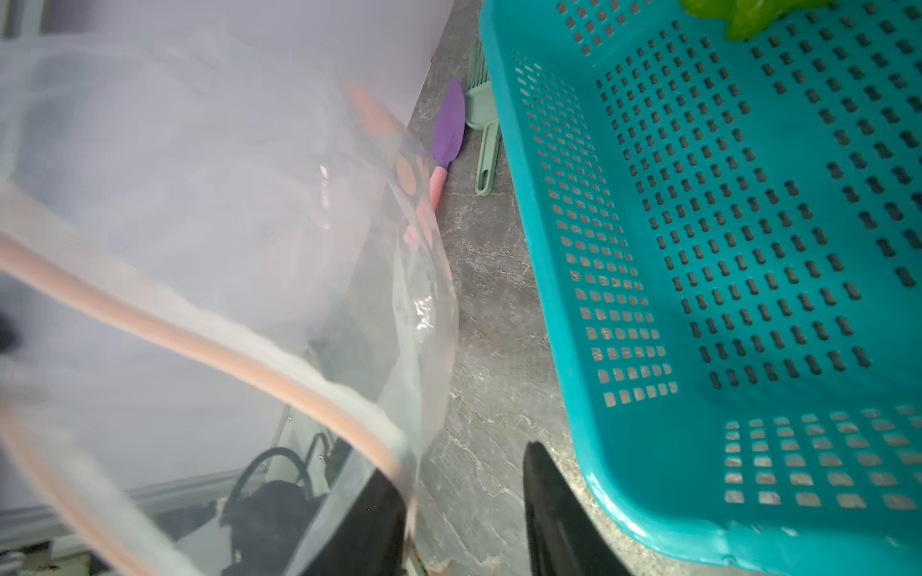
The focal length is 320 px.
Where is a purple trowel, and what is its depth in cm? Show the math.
Pixel: (449, 123)
Endpoints: (434, 208), (458, 79)
Size in the image = √((458 − 434)² + (208 − 79)²) = 131 px
Actual size ≈ 16.4 cm
Depth = focal length × actual size ÷ size in the image = 320 × 16.4 ÷ 131 = 40.1 cm
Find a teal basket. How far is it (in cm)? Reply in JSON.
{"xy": [715, 166], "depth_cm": 21.9}
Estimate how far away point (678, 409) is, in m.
0.184
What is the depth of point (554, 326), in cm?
16.5
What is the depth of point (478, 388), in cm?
33.3
